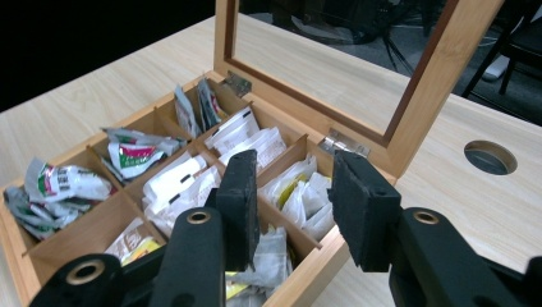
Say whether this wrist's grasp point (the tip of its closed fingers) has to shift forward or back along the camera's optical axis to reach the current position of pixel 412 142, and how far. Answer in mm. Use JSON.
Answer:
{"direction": "forward", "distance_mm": 80}

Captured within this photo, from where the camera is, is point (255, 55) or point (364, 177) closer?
point (364, 177)

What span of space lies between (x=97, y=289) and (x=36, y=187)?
21.6 centimetres

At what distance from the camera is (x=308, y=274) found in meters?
0.17

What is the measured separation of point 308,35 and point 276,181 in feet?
0.40

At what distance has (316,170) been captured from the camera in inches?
9.70

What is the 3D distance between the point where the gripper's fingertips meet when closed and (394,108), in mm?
126

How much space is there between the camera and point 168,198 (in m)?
0.22

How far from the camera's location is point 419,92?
0.583 feet

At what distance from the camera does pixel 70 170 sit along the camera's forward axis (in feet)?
0.76

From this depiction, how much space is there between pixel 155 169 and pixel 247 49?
148 mm

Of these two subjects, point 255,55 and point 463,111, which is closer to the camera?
point 255,55

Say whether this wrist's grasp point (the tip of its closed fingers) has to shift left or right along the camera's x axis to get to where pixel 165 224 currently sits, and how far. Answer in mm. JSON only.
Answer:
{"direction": "left", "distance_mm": 86}

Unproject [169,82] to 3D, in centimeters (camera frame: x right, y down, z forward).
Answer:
(-16.0, -11.1, 43.7)

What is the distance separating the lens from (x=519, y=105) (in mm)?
1227

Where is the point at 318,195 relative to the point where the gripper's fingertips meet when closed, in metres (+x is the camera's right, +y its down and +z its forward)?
(0.028, 0.025, 0.097)

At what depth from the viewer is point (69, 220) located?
0.671 feet

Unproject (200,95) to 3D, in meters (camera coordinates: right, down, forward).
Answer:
(-0.070, -0.058, 0.277)

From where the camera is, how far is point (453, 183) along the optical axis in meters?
0.28

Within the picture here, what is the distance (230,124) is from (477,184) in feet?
0.84

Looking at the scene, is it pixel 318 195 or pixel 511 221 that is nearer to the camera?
pixel 318 195

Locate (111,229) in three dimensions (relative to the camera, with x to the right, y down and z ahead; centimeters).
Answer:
(-13.0, 6.3, 22.6)

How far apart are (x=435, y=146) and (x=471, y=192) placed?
0.06 m

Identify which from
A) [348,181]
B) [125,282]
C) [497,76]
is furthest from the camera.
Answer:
[497,76]

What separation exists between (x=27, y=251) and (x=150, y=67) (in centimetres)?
35.7

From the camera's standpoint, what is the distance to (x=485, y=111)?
35.0cm

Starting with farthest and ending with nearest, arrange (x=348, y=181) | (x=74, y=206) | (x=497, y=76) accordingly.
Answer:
(x=497, y=76) > (x=74, y=206) > (x=348, y=181)
